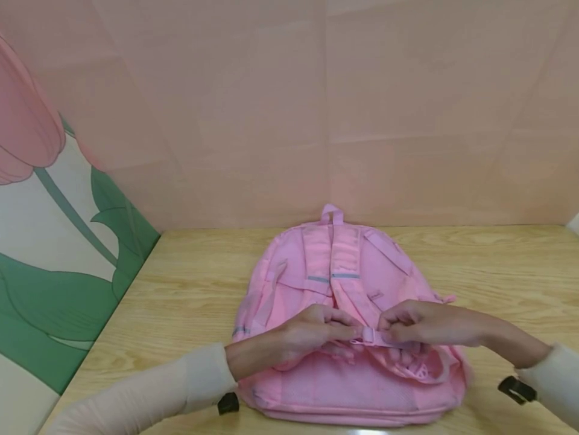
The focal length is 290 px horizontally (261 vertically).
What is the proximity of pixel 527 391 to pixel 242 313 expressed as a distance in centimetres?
40.2

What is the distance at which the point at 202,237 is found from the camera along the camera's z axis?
78.7 cm

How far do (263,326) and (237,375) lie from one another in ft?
0.422

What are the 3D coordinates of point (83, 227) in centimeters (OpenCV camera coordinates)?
(-42.2, 2.2, 54.9)

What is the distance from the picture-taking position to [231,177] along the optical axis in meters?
0.633

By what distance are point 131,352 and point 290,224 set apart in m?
0.483

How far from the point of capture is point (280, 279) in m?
0.590

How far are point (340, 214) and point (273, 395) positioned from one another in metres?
0.439

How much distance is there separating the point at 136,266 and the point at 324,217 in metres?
0.499

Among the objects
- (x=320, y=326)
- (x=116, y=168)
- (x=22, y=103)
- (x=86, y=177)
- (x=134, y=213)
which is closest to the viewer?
(x=320, y=326)

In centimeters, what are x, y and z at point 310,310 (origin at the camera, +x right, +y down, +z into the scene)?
(3.1, 15.4, 42.9)

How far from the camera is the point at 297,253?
639mm

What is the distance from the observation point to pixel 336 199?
677mm

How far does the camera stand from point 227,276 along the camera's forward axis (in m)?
0.672

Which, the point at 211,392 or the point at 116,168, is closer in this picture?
the point at 211,392

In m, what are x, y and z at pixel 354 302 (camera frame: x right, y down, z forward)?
(0.111, 0.165, 0.508)

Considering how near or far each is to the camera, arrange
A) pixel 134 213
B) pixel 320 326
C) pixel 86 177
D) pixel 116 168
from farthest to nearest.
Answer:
pixel 134 213 → pixel 116 168 → pixel 86 177 → pixel 320 326

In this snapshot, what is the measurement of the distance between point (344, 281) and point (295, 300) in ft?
0.334

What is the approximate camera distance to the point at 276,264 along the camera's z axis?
0.624m

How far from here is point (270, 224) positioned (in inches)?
30.76

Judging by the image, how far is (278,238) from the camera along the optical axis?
2.257 feet

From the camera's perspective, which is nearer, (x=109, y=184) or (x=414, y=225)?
(x=109, y=184)

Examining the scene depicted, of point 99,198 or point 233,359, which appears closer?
point 233,359
